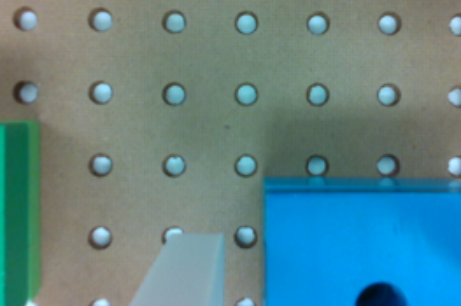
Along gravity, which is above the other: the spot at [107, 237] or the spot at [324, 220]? spot at [324, 220]
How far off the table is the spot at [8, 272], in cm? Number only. 2.7
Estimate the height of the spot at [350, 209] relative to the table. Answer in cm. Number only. 3.1
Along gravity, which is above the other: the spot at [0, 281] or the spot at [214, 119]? spot at [0, 281]
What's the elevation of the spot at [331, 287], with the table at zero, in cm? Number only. 3.1
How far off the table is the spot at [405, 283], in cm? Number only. 3.0
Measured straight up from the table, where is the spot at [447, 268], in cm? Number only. 3.0
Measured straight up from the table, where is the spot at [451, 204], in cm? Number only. 3.1
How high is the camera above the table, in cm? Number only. 19.0
